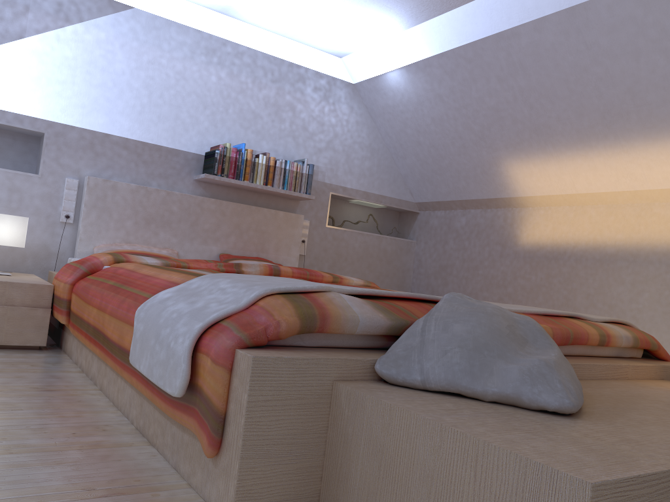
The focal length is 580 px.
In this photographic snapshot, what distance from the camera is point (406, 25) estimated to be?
416 centimetres

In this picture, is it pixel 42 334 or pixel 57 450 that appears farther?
pixel 42 334

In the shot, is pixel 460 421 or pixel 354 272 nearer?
pixel 460 421

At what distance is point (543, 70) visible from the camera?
3644 millimetres

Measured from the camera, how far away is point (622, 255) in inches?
149

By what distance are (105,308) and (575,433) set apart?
5.58 ft

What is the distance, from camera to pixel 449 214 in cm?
516

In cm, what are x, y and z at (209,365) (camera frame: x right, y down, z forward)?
(-28, 26, 129)

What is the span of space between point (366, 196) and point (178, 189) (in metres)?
1.69

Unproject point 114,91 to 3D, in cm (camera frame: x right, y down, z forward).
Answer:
(-149, -108, 393)

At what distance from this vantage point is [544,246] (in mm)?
4303

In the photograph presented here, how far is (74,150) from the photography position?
12.5 ft

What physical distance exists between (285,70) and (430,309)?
342 centimetres

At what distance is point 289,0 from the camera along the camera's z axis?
398 cm

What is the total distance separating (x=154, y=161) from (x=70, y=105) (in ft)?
2.06

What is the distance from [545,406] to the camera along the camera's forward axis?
1.23 m

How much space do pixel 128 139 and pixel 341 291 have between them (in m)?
2.92

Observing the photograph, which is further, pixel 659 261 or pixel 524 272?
pixel 524 272

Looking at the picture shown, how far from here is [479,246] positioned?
4.82 metres

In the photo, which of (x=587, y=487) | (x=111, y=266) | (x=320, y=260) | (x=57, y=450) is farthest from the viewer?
(x=320, y=260)

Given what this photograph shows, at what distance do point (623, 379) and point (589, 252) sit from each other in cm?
217

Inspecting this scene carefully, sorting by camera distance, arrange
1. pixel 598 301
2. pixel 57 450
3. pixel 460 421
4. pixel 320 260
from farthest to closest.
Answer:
1. pixel 320 260
2. pixel 598 301
3. pixel 57 450
4. pixel 460 421

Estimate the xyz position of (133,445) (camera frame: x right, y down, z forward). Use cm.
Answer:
(-57, 55, 164)
